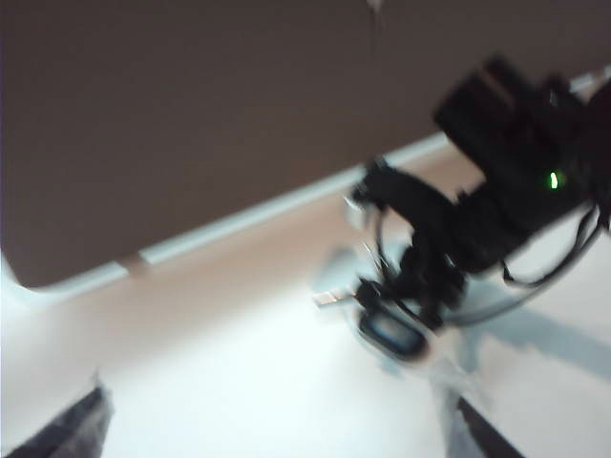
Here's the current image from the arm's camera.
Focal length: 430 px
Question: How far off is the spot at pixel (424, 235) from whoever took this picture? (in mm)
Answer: 324 mm

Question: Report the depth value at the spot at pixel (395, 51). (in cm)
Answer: 53.8 cm

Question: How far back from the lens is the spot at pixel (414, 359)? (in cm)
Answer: 37.7 cm

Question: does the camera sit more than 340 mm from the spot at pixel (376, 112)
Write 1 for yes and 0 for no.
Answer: 1

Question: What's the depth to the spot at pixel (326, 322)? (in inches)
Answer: 16.4 in

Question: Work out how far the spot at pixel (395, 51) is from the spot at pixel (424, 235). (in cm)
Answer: 31.1 cm

